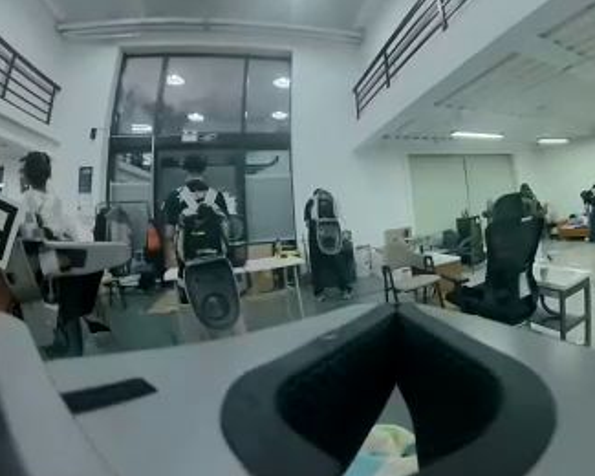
Estimate how far from the lens the surface at x=227, y=88 is. Report lengths in meters.
About 5.57 metres

For the surface at x=564, y=173 and the surface at x=539, y=24, which is farther from the camera?
The surface at x=564, y=173

how far the surface at x=227, y=88 from the surface at x=292, y=293
Report lengths in meters.
About 4.57 metres

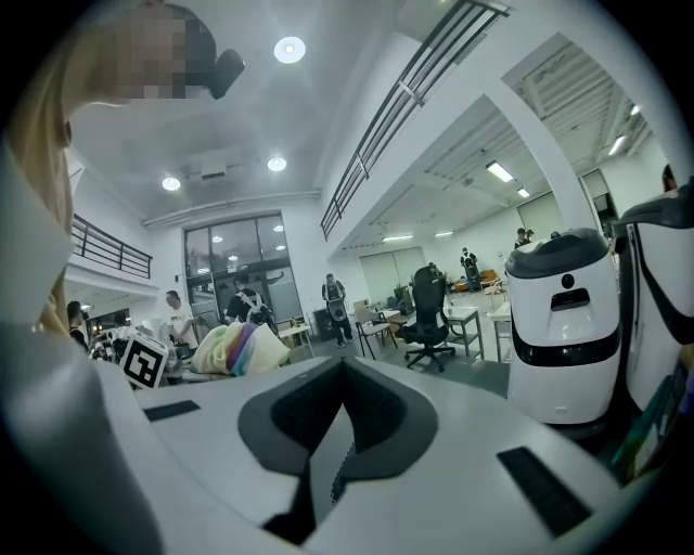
Estimate how far from the lens the surface at x=471, y=324 is. Report lengths in meters.
About 2.62 metres

For the surface at x=449, y=228 and the surface at x=402, y=254, which is farther from the camera?
The surface at x=402, y=254

how far the surface at x=471, y=324 from the surface at x=402, y=254
Report lengths in meters.
About 4.66 metres

